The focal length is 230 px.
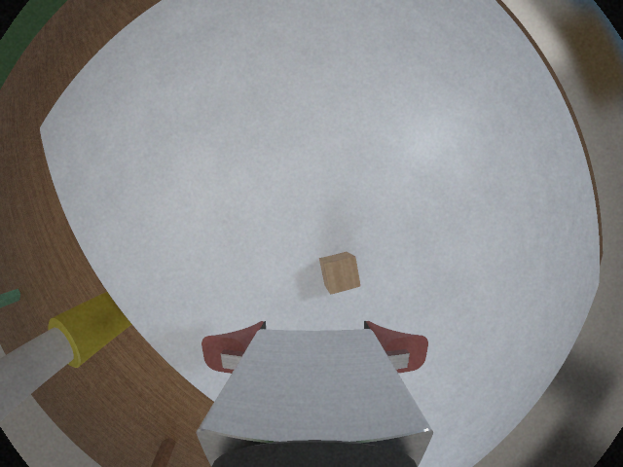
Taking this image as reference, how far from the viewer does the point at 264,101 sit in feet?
0.695

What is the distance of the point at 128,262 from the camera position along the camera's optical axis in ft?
0.669

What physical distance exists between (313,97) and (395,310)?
0.852 feet

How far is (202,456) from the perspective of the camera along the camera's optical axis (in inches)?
42.06

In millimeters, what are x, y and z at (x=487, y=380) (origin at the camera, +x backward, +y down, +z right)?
(-293, 298, 355)

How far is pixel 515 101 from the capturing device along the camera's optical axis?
259 millimetres

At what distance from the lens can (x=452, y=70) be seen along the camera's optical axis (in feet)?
0.779

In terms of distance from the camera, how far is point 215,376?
0.740 ft

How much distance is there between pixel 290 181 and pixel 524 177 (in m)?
0.400

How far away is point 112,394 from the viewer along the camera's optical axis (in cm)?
94.6

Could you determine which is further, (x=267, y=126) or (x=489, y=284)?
(x=489, y=284)

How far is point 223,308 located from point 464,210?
31.6cm

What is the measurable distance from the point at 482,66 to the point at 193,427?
2.179 metres

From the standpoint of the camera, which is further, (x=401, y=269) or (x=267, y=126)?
(x=401, y=269)

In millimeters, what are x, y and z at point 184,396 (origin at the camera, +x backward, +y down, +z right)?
(-1023, 1030, -802)

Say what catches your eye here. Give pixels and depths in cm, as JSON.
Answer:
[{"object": "cube", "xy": [340, 272], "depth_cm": 20.4}]

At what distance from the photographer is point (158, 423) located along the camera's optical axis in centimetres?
100.7
